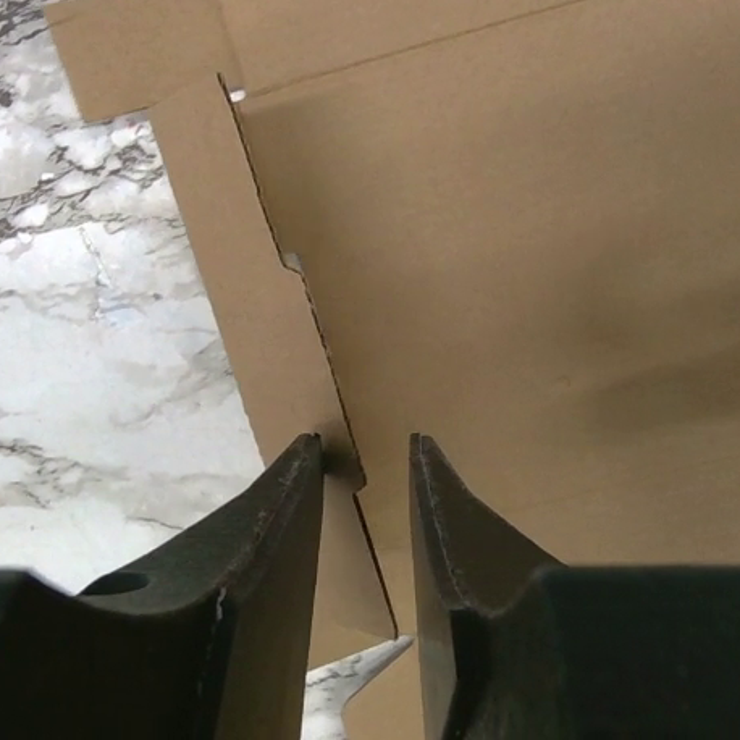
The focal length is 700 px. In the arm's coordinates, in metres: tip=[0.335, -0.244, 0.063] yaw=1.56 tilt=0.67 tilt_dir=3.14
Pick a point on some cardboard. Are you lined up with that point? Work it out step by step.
Cardboard: pixel (571, 159)
Going straight down, the gripper lands at: (371, 395)
Error right in the image ≈ 0.052 m
Error up in the image ≈ 0.064 m
Image right, in the arm's axes = (cos(yaw), sin(yaw)) = (cos(1.56), sin(1.56)) = (0.011, 1.000)
Image up, in the arm's axes = (-sin(yaw), cos(yaw)) = (-1.000, 0.011)
Move = error right × image right + error up × image up = 0.052 × (0.011, 1.000) + 0.064 × (-1.000, 0.011) = (-0.063, 0.053) m
New position = tip + move = (0.335, -0.244) + (-0.063, 0.053) = (0.272, -0.191) m
Distance to move = √((-0.063)² + 0.053²) = 0.082 m
Lined up (within 0.02 m)? 0.082 ≥ 0.02, so no
